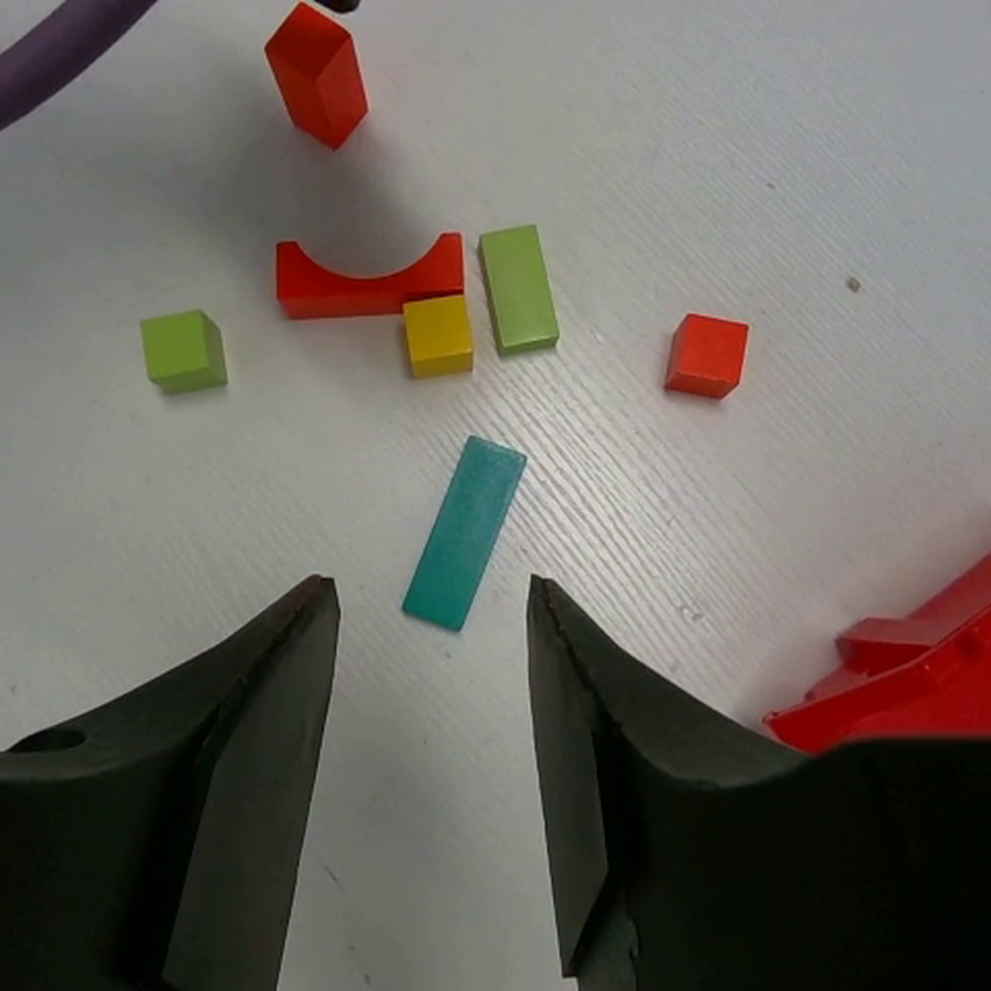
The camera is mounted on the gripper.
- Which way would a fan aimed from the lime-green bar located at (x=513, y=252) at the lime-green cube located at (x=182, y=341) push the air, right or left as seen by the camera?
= left
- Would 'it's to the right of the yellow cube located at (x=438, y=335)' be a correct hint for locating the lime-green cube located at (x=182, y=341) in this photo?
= no
